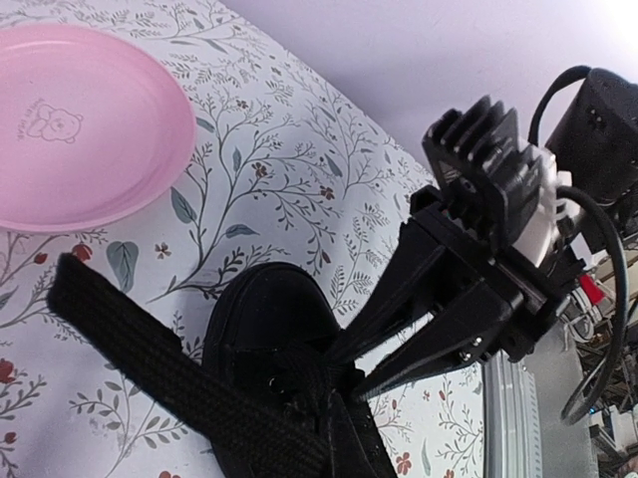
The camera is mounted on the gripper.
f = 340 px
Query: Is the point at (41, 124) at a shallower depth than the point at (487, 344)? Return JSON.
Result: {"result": false}
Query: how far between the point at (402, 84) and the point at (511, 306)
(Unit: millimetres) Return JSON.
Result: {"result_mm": 491}
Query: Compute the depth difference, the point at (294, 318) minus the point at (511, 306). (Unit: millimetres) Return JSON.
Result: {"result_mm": 44}
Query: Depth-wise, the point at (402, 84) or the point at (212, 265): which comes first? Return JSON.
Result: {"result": "point at (212, 265)"}
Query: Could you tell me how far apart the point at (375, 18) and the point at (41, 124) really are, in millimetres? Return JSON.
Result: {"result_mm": 492}
